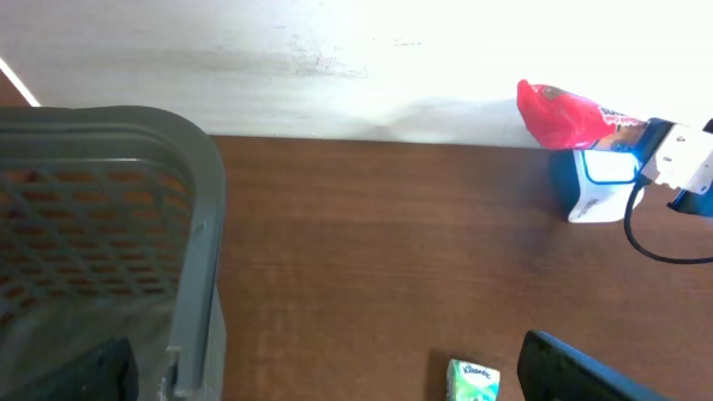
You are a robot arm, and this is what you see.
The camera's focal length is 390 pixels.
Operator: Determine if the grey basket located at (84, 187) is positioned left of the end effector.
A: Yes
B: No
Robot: A
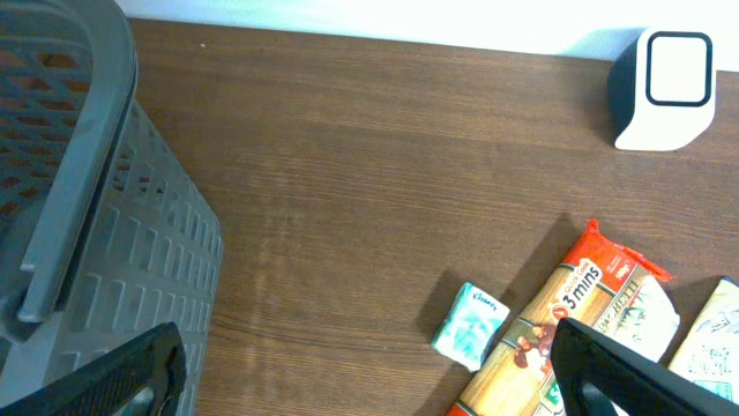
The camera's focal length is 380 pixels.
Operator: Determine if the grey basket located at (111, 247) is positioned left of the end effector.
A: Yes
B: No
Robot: A
